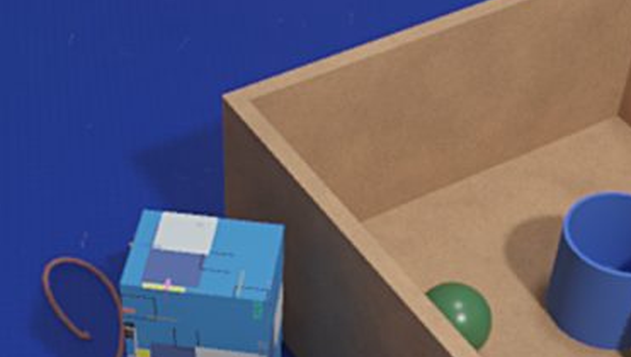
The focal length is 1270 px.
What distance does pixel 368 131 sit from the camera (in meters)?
0.962

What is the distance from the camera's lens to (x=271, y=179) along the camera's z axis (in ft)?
2.788

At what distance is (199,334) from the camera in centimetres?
77.6

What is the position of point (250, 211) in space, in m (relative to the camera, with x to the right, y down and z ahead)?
(-0.046, 0.024, 0.902)

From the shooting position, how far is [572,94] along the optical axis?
3.539ft

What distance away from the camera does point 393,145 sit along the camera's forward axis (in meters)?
0.989

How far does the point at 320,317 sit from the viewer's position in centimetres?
85.7

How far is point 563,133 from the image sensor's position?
1.108 m

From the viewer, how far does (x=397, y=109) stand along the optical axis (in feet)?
3.165

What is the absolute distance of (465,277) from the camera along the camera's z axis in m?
0.984
